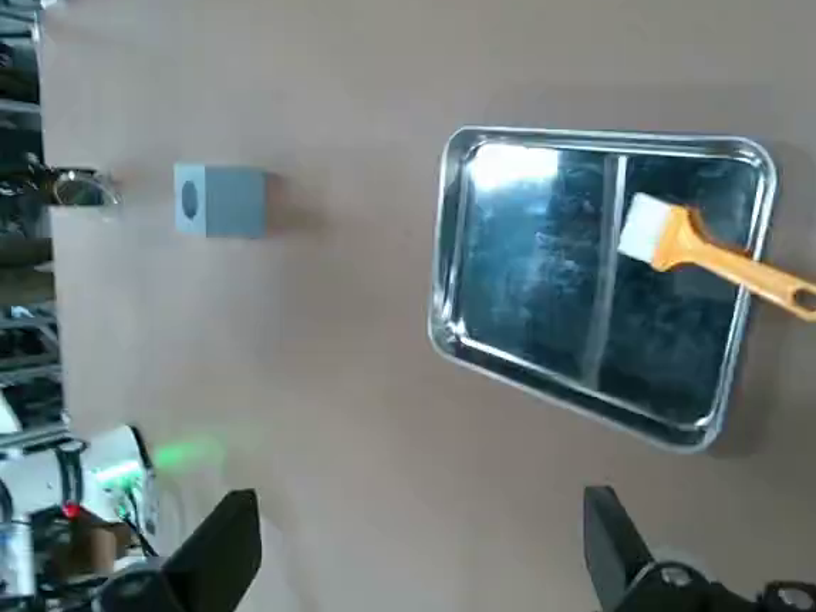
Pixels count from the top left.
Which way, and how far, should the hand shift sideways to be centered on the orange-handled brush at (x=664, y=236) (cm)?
right by 14.9 centimeters
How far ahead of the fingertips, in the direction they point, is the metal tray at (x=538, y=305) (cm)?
around 30.4 centimeters
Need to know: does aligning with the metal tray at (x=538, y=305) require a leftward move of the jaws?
no
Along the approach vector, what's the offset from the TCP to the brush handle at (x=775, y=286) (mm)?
around 159 millimeters
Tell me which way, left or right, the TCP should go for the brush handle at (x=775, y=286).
right
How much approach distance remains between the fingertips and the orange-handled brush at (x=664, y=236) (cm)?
around 22.8 centimeters
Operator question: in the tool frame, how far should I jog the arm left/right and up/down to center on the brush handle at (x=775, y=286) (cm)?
right by 18.7 centimeters, up by 4.2 centimeters
